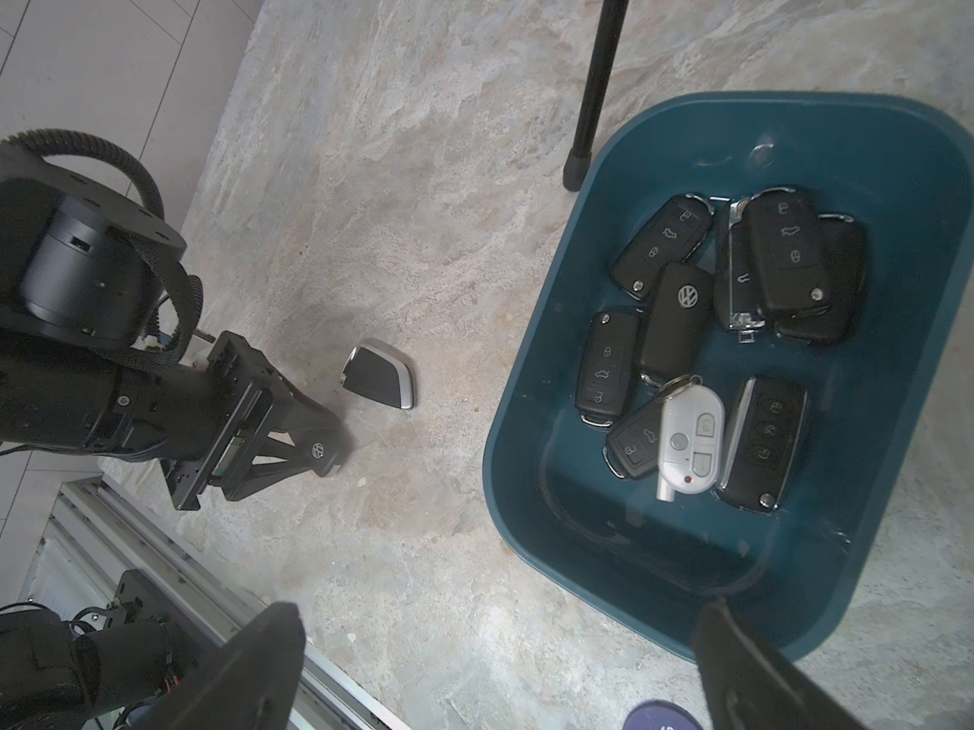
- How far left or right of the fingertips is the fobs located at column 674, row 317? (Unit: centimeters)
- right: 10.4 cm
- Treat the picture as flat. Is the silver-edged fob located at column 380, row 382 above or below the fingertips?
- above
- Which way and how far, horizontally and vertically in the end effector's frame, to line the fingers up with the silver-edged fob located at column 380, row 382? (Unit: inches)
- left: 3.9 in, then down: 2.6 in
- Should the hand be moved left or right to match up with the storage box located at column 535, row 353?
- right
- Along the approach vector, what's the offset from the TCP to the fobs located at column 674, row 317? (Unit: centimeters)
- about 17.3 cm
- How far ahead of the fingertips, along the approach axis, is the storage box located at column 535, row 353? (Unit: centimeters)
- about 16.0 cm
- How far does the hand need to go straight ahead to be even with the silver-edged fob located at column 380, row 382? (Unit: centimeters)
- about 24.3 cm
